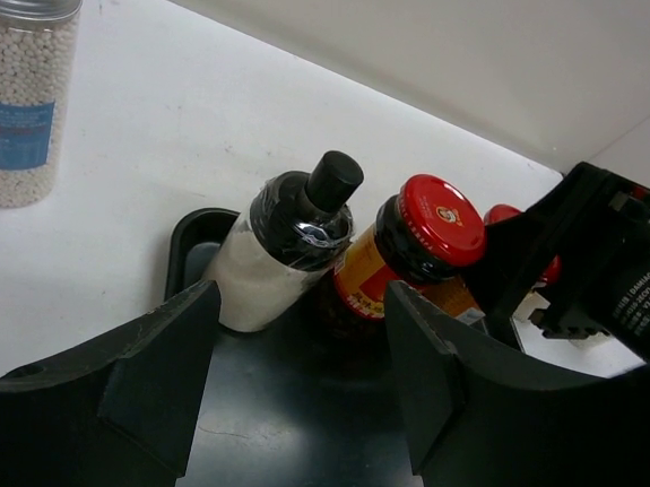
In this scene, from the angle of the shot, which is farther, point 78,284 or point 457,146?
point 457,146

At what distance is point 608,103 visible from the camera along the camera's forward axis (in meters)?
0.75

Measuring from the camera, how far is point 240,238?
24.9 cm

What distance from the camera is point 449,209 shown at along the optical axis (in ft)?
0.91

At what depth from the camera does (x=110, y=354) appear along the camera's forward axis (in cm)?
8.3

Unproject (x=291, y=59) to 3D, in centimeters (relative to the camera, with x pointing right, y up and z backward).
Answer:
(-4.3, 23.2, -55.2)

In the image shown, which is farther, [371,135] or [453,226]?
[371,135]

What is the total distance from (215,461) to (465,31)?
60.3 cm

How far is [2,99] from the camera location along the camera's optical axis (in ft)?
0.68

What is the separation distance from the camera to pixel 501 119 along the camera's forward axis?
75.1cm

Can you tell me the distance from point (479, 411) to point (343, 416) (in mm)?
272

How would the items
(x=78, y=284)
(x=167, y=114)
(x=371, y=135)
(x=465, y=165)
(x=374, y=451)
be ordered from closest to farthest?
(x=78, y=284) < (x=374, y=451) < (x=167, y=114) < (x=371, y=135) < (x=465, y=165)

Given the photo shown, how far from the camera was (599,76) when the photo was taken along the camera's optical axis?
2.298ft

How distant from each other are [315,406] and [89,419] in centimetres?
25.8

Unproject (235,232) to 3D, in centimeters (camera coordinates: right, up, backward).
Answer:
(-5.2, 0.7, -25.5)

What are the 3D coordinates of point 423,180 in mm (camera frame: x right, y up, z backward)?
(62, 40, -282)

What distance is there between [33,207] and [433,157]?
480 mm

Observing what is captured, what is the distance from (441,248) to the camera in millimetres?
256

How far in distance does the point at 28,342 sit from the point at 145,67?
0.28 metres

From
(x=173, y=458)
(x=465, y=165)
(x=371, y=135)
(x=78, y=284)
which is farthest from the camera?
(x=465, y=165)

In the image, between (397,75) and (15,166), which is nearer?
(15,166)

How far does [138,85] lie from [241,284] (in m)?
0.24

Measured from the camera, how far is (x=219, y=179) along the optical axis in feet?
1.24
